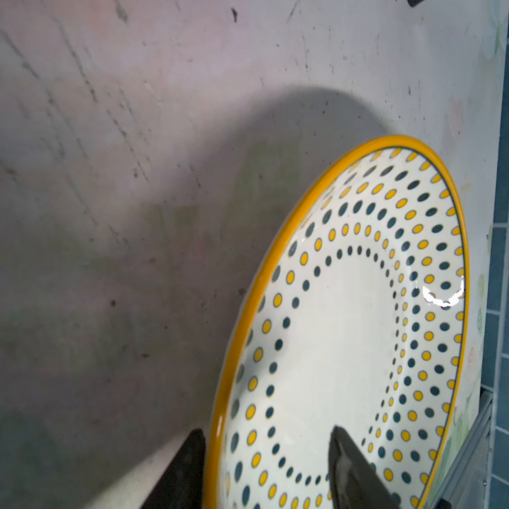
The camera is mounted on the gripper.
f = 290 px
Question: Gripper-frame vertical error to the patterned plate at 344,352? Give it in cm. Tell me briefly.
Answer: It's 2.7 cm down in the gripper's frame.

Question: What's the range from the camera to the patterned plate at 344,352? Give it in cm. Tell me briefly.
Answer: Roughly 16.5 cm from the viewpoint.

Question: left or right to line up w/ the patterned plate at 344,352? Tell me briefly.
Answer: I'd say right.

